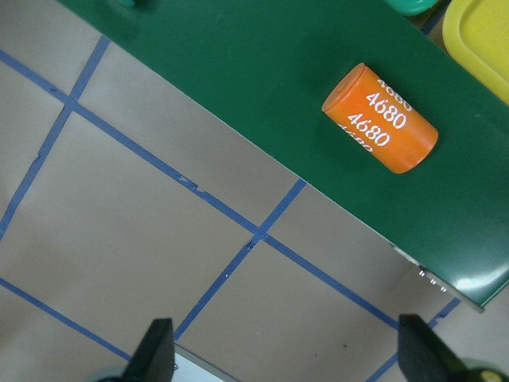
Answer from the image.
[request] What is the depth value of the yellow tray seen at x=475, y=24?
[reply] 34.3cm
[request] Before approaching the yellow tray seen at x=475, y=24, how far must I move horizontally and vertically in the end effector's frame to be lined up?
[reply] 19.3cm to the right; 19.2cm up
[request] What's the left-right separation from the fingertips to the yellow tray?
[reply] 19.3cm to the right
